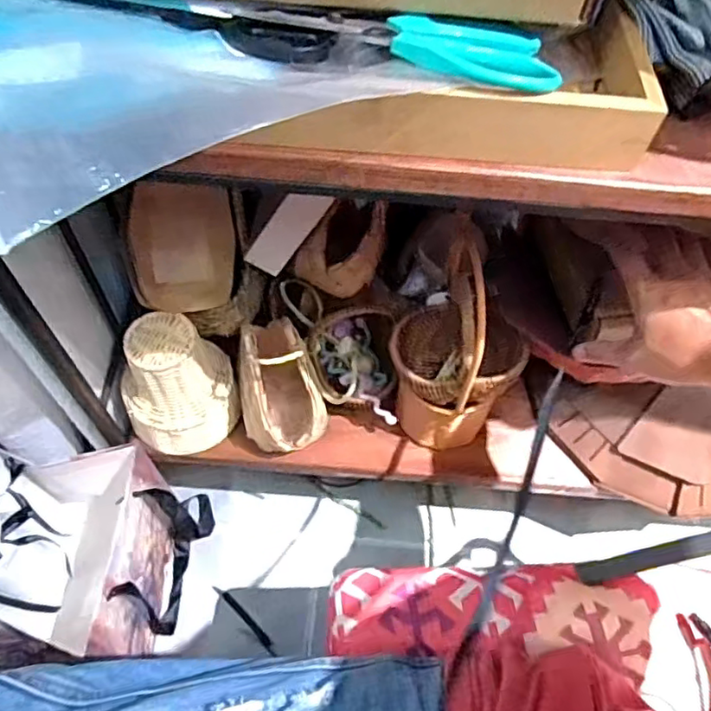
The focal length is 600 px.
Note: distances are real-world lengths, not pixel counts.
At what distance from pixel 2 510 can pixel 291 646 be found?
424 millimetres

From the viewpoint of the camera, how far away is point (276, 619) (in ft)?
2.841

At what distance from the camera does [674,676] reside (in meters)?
0.515

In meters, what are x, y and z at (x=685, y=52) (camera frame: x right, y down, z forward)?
(0.202, -0.185, 0.368)

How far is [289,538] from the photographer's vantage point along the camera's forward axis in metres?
0.954

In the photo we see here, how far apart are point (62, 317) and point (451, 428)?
46.3 centimetres

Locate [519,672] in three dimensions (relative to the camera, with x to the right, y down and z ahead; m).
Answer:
(0.113, 0.218, 0.414)

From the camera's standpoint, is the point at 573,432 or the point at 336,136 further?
the point at 573,432

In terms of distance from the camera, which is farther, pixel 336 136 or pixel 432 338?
pixel 432 338

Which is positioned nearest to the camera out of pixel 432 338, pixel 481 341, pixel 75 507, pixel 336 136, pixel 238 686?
pixel 336 136

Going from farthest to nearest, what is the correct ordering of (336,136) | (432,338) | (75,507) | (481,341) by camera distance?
(75,507) → (432,338) → (481,341) → (336,136)

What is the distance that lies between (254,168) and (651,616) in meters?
0.504

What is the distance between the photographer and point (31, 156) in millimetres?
262

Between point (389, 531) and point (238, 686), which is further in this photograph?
point (389, 531)

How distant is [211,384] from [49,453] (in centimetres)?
25.4

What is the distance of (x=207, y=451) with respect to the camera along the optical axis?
0.800 m

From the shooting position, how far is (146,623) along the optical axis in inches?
31.89

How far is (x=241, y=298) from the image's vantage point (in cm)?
77.1

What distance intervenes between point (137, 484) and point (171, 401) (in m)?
0.124

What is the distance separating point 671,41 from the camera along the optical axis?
0.369 meters

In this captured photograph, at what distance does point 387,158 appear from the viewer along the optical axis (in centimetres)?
36.3

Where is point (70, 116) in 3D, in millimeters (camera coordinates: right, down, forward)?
(-129, -109, 274)

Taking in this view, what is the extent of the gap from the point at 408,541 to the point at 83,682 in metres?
0.605
